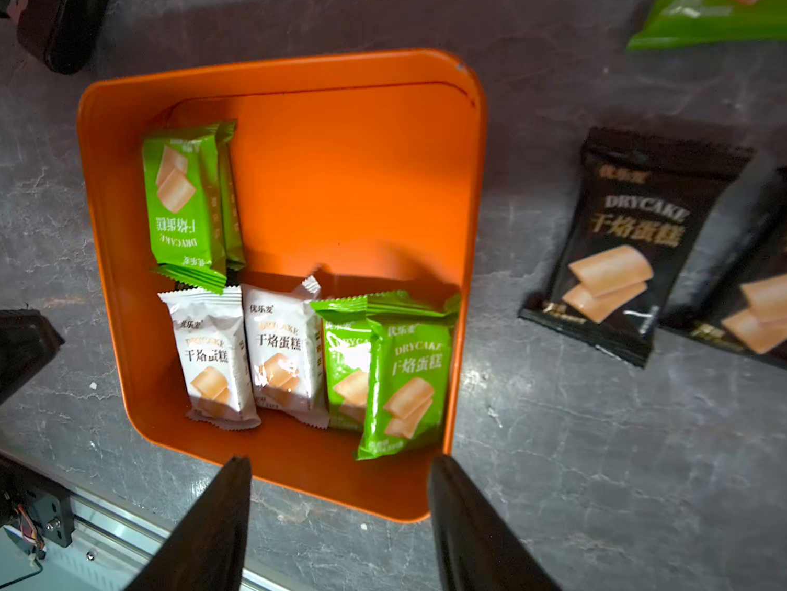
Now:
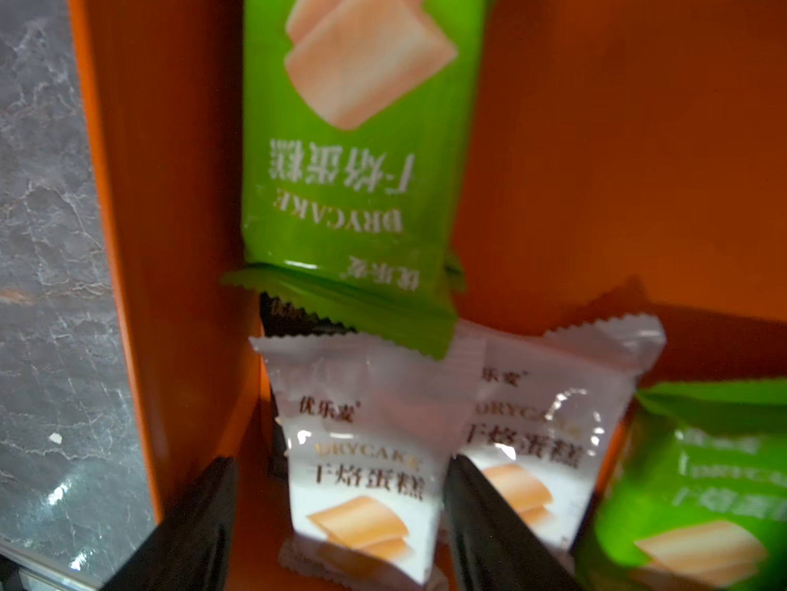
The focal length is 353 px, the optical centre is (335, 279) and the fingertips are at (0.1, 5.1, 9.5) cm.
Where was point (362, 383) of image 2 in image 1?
[202, 310]
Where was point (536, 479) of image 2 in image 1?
[289, 360]
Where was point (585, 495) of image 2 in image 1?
[309, 366]
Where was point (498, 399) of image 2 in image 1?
[268, 320]
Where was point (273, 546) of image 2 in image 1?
[185, 409]
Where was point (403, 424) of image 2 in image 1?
[218, 327]
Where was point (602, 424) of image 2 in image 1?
[303, 326]
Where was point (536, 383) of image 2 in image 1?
[276, 310]
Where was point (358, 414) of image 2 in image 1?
[201, 325]
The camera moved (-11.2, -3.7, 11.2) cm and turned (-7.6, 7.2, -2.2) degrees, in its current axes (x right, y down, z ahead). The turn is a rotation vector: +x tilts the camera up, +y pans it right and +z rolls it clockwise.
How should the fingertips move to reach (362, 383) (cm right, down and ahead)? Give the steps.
Match in image 1: (202, 310)
Lens distortion: small
With the camera's turn undone = (202, 310) rotated by (7.6, -7.2, 2.2) degrees = (149, 257)
Parallax in x = 149 - 362 = -213 px
Pixels from centre = 149 - 335 = -186 px
Depth = (focal length * move right - pixels from centre * move ahead) / parallax = (353 * (-11.2) - (-186) * 11.2) / (-213) = (-3953.6 - (-2083.2)) / (-213) = -1870.4 / (-213) = 8.8 cm
Right of the camera: about 0.7 cm
Down from the camera: about 2.4 cm
From the fingertips = (right, down, depth) - fingertips = (0.7, 2.4, 8.8) - (0.1, 5.1, 9.5) = (0.6, -2.7, -0.7) cm
Is that point where the fingertips would close? no
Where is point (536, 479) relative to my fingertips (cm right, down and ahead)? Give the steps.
Match in image 1: (289, 360)
Lens distortion: small
With the camera's turn undone = (289, 360) rotated by (7.6, -7.2, 2.2) degrees = (242, 311)
Parallax in x = 242 - 536 = -294 px
Pixels from centre = 242 - 335 = -93 px
Depth = (focal length * move right - pixels from centre * move ahead) / parallax = (353 * (-11.2) - (-93) * 11.2) / (-294) = (-3953.6 - (-1041.6)) / (-294) = -2912 / (-294) = 9.9 cm
Right of the camera: about 5.7 cm
Down from the camera: about 5.3 cm
From the fingertips = (right, down, depth) - fingertips = (5.7, 5.3, 9.9) - (0.1, 5.1, 9.5) = (5.6, 0.2, 0.4) cm
Is that point where the fingertips would close? no
